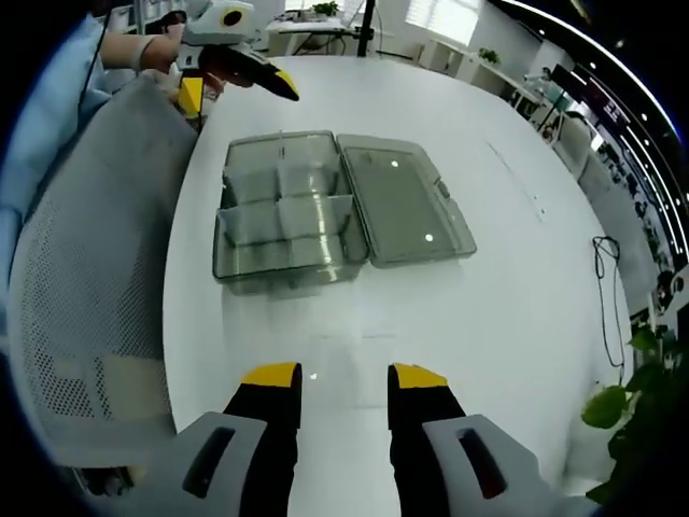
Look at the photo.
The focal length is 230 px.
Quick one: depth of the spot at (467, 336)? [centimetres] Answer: Roughly 19.4 centimetres.
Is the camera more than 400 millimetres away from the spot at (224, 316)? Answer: No.
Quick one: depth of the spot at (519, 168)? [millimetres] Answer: Roughly 365 millimetres.
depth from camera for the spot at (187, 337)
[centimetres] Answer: Roughly 15.8 centimetres.
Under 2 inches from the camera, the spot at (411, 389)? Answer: No.
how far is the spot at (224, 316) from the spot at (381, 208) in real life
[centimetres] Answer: Roughly 17.2 centimetres.
